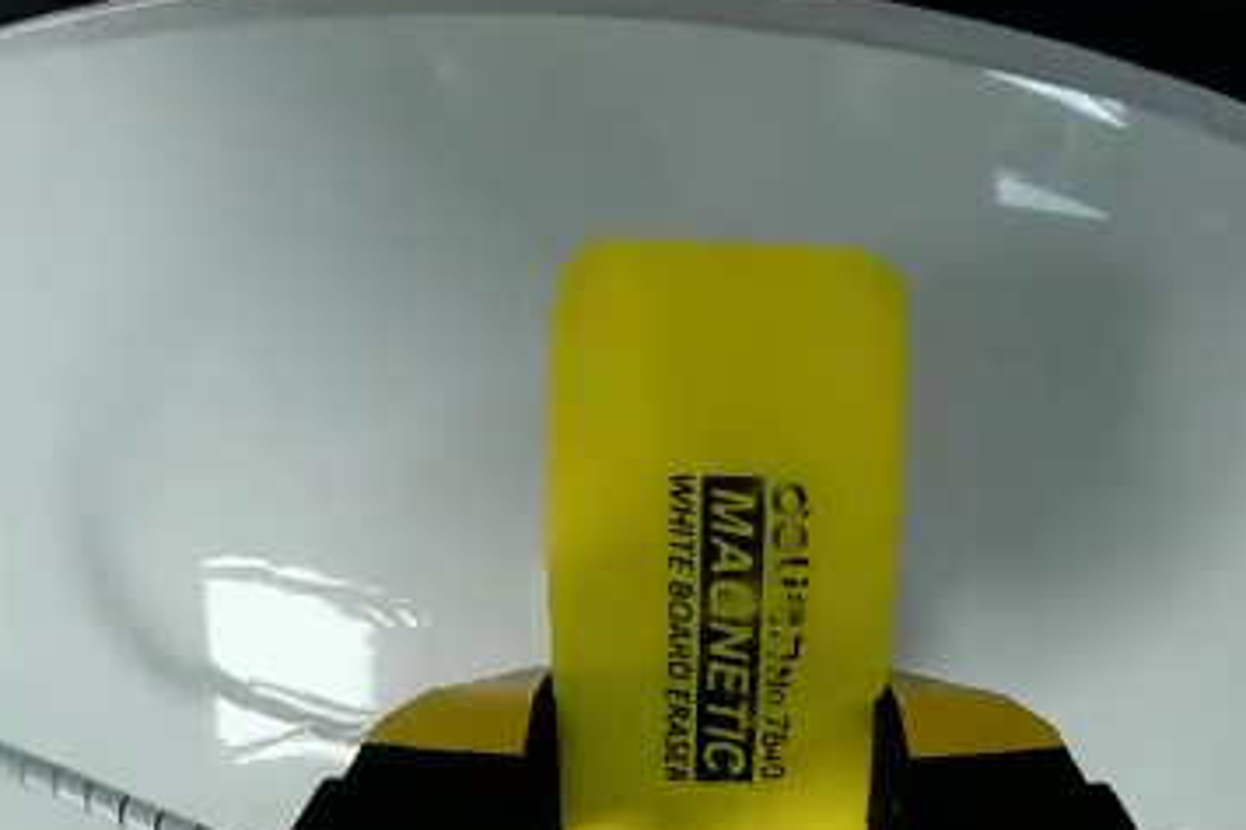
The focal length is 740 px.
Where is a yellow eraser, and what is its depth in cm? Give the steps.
Position in the image: (733, 379)
Edges: (551, 590), (894, 590)
Span in pixels = 894 - 551 = 343 px
True span ≈ 4.4 cm
Distance = focal length × true span / span in pixels = 740 × 4.4 / 343 = 9.5 cm
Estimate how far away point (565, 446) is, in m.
0.090
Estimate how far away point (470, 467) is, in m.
0.157
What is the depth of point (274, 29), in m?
0.164
